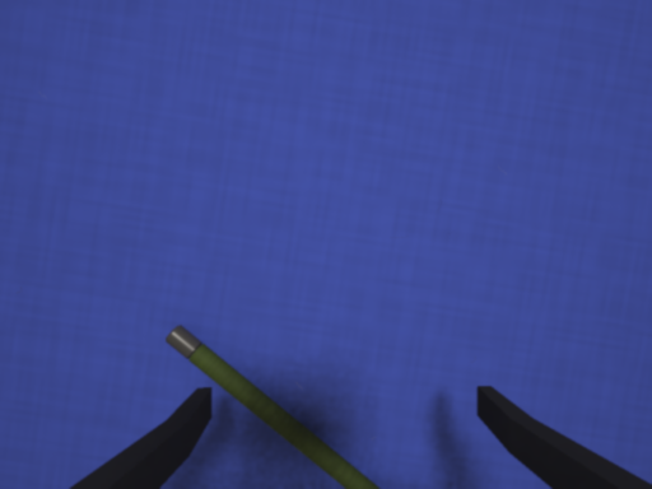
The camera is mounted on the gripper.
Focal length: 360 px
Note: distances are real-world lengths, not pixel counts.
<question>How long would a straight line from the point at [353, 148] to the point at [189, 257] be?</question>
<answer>~0.095 m</answer>
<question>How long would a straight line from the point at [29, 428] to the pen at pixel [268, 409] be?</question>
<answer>~0.117 m</answer>
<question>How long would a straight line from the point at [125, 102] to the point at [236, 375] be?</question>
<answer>~0.139 m</answer>
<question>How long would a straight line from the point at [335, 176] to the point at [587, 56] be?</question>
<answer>~0.134 m</answer>
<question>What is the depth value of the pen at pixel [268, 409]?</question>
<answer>~0.165 m</answer>
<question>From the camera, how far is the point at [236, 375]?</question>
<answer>~0.166 m</answer>
